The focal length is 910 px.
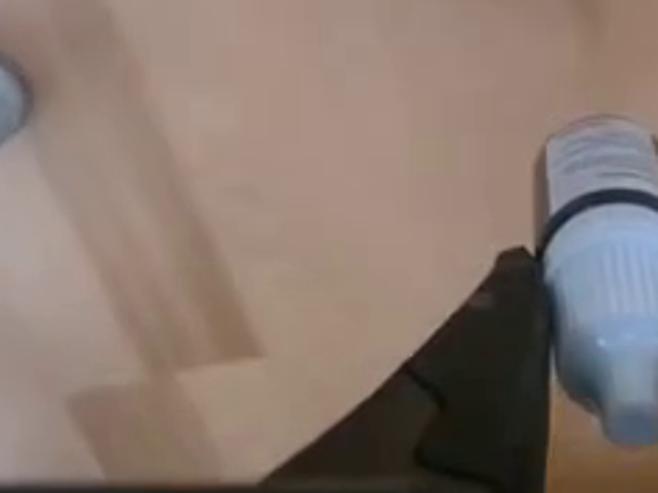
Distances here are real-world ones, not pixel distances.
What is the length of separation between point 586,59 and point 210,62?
2.64 inches

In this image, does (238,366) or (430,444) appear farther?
(238,366)

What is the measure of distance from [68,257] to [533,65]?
101mm

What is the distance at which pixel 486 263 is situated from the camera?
0.180 meters

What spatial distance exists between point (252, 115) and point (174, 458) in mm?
90

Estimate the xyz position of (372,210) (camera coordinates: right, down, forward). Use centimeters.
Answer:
(0.9, -0.7, 17.8)

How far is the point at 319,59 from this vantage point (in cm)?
16.3

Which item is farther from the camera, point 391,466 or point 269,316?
point 269,316

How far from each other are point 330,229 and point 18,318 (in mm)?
70

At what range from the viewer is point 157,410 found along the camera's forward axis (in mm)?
216

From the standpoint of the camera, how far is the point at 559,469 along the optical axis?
207mm

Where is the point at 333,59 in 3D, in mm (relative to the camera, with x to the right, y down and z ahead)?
(1, -33, 163)

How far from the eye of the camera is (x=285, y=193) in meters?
0.180

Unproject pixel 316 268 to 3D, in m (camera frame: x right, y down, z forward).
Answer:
(-0.001, 0.004, 0.188)

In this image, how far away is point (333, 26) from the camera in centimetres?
15.9

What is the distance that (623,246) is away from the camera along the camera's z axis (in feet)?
0.294

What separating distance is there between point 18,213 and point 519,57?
102 millimetres

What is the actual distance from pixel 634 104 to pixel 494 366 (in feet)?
0.330

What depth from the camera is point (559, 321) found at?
87 millimetres

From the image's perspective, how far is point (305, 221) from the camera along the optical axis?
182 mm
